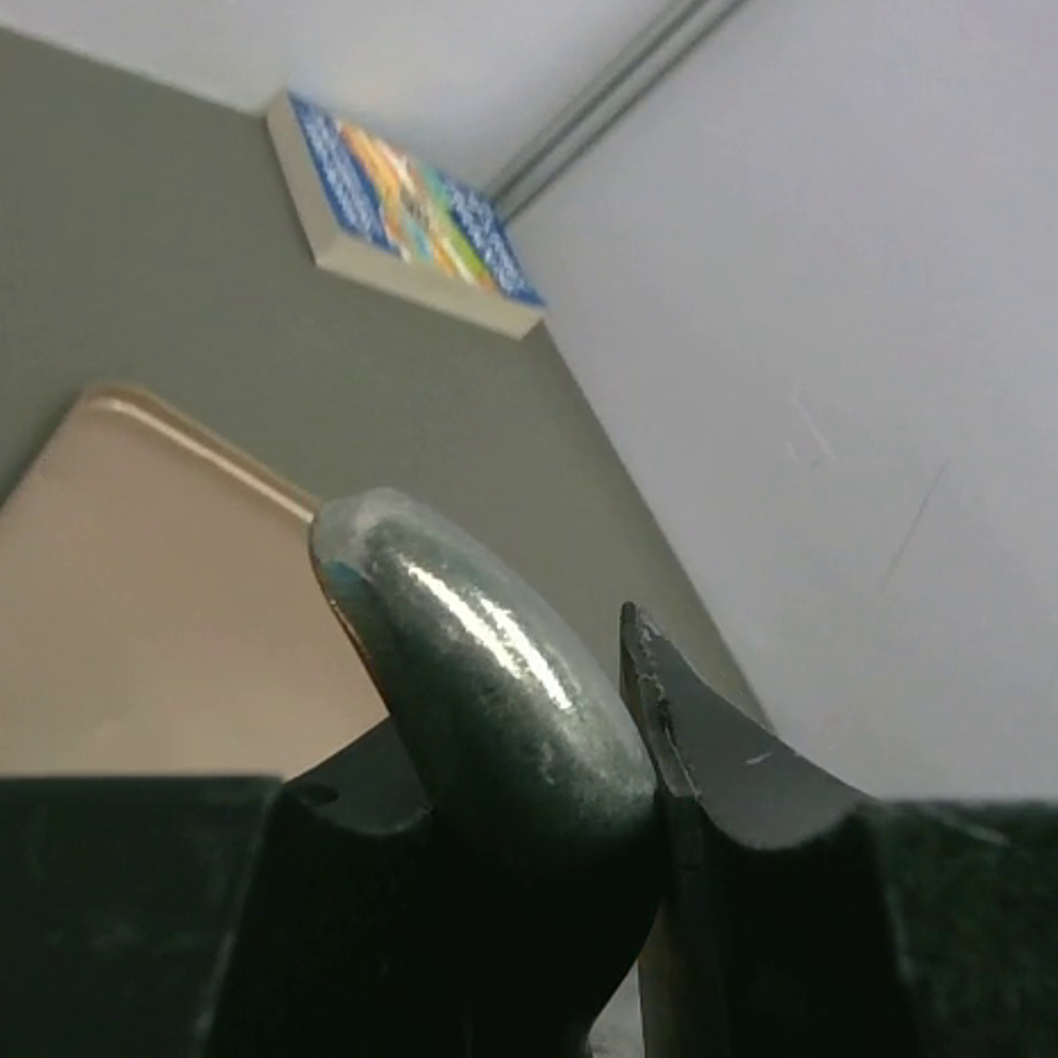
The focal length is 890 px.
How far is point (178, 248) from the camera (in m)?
0.454
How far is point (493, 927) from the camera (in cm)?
7.0
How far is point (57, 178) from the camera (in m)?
0.417
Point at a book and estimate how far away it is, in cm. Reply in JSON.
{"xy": [391, 223], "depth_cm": 58.1}
